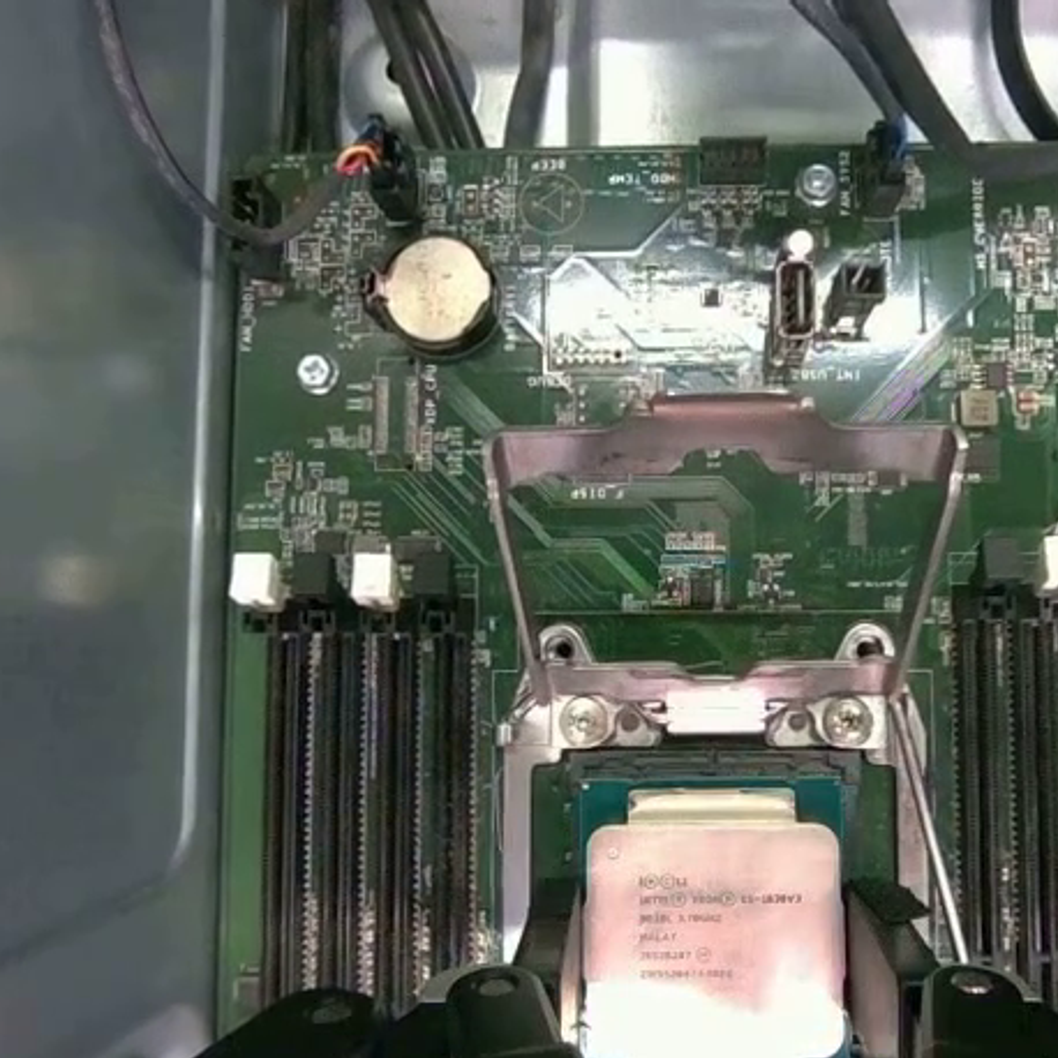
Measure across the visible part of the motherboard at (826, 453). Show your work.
True size ≈ 14.2 cm
Endpoints: (808, 928), (838, 145)
Size in pixels = √((838 - 808)² + (928 - 145)²) = 784 px
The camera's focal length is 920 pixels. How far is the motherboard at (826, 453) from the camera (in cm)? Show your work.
Distance = focal length · true size / size in pixels = 920 · 14.2 / 784 = 16.7 cm
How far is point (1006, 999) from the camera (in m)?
0.107
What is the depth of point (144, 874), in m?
0.148
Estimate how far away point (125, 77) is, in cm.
13.6
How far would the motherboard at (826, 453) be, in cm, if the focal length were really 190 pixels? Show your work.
Distance = focal length · true size / size in pixels = 190 · 14.2 / 784 = 3.4 cm
